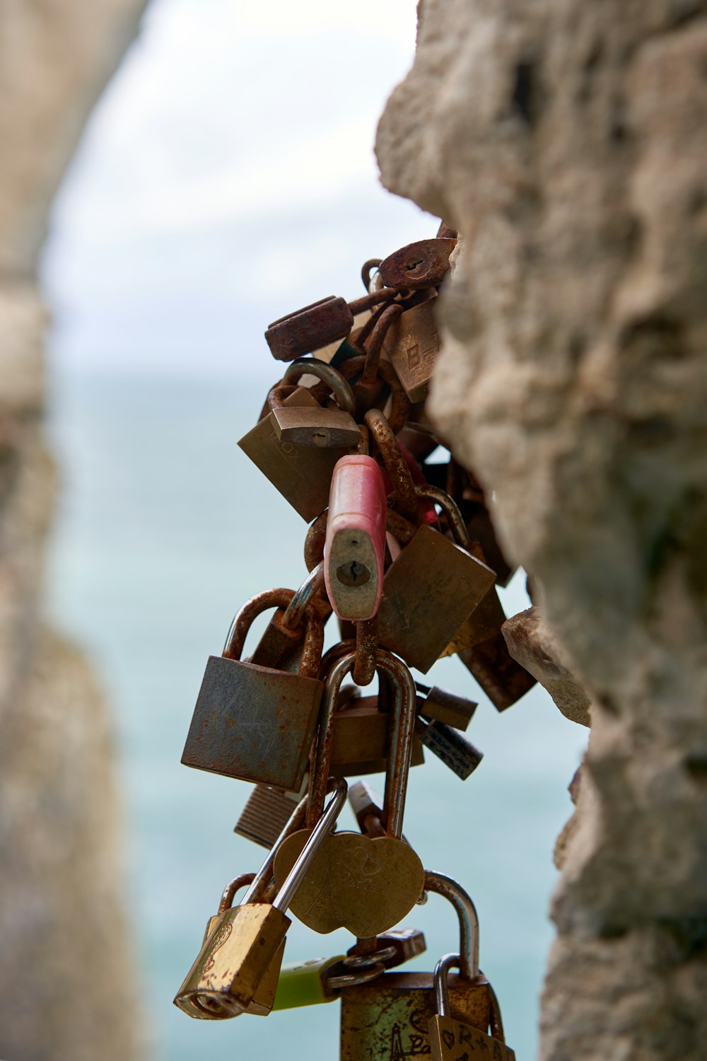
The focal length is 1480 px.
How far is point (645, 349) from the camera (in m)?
0.329
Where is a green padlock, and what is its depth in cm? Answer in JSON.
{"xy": [305, 984], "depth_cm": 53.2}
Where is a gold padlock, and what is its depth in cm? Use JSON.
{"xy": [250, 934], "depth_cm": 46.8}
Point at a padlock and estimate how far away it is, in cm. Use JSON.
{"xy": [355, 857], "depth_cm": 49.8}
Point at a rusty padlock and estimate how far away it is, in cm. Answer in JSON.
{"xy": [258, 706], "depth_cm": 49.7}
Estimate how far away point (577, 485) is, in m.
0.337
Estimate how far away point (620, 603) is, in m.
0.347
